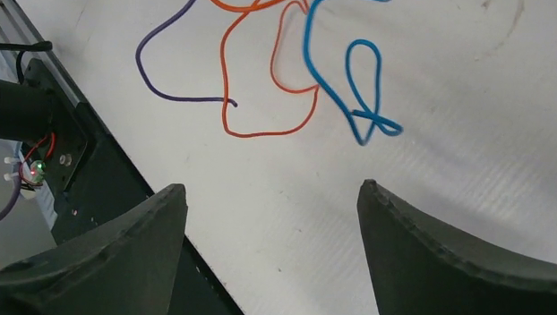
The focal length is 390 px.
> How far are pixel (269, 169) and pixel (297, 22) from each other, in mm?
Around 102 millimetres.
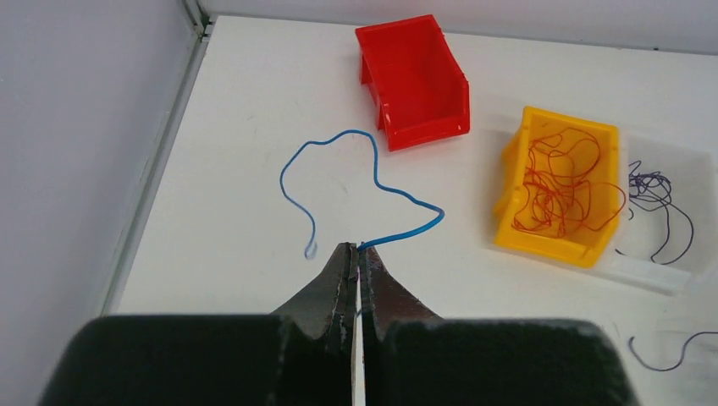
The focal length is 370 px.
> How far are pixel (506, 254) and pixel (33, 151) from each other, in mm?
Around 562 millimetres.
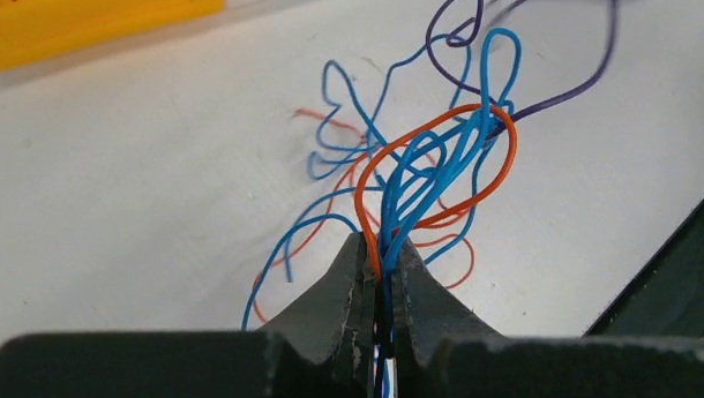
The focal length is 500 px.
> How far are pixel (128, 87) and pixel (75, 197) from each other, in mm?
Around 67 millimetres.
